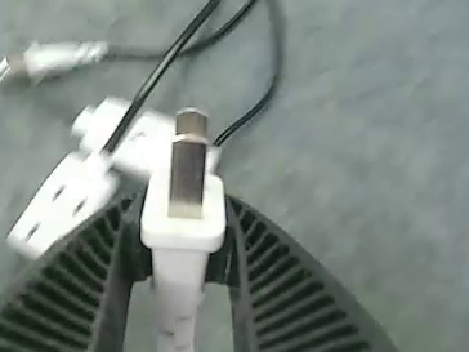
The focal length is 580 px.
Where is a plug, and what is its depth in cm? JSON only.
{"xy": [181, 178], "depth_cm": 11.4}
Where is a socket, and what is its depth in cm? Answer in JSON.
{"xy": [57, 200], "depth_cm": 28.1}
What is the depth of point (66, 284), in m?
0.097
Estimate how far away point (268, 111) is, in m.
0.351
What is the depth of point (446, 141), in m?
0.375
